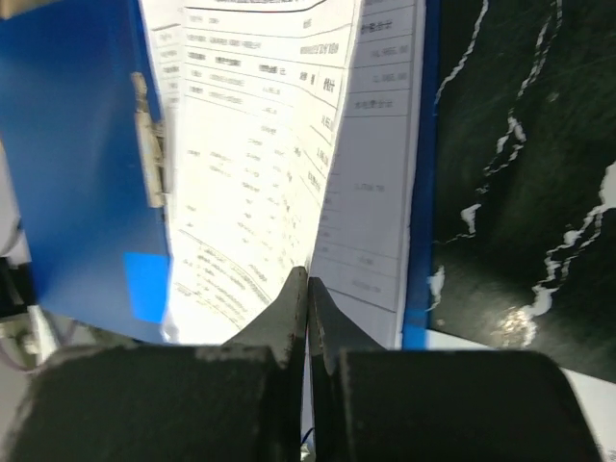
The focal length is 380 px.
In camera coordinates, the spot at pixel (340, 49) has a depth of 0.160 meters.
Relative to the camera, the spot at pixel (176, 83) sits at a depth of 0.265 meters.
Between the spot at pixel (526, 15) and the blue folder seen at (77, 144), the greater distance from the camera belongs to the blue folder seen at (77, 144).
The range from the camera to the spot at pixel (209, 289) is 0.293 meters.
From the files seen at (250, 164) to the blue folder seen at (77, 144) it is 0.242 meters.
